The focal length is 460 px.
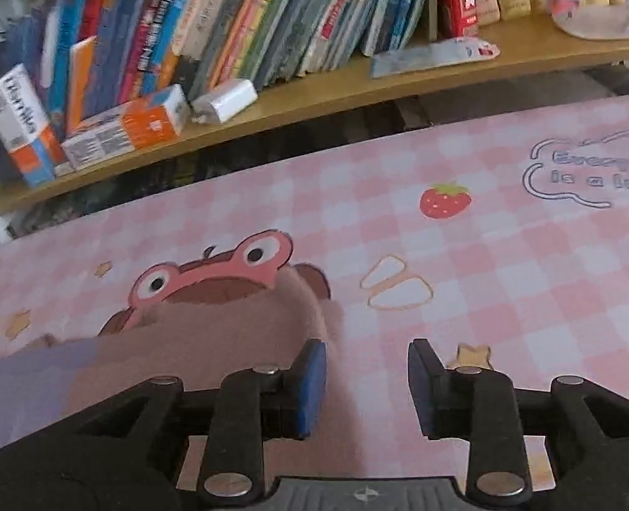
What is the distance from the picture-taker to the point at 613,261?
241 millimetres

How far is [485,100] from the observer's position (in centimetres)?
48.2

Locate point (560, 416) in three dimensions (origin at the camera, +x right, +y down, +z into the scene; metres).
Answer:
(0.045, 0.030, 0.074)

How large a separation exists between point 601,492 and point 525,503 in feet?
0.035

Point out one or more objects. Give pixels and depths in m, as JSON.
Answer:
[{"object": "box", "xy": [22, 124], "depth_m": 0.444}, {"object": "garment", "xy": [230, 329], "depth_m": 0.268}]

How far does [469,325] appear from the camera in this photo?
0.808 feet

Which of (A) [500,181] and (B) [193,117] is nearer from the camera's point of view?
(A) [500,181]

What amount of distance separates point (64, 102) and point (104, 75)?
0.068m

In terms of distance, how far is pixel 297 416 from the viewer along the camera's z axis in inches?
3.51

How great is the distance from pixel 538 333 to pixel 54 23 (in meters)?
0.544

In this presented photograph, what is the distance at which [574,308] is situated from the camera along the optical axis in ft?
0.754

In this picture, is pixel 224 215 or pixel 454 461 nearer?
pixel 454 461

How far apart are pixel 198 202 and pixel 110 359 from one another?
7.25 inches

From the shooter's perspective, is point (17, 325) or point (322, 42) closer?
point (17, 325)

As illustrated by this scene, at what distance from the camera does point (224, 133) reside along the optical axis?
442 mm

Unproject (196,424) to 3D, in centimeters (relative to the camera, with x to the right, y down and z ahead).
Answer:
(-2.4, 3.4, 8.8)

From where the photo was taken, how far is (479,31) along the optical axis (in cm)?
43.5

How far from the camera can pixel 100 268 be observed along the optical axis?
1.310 feet
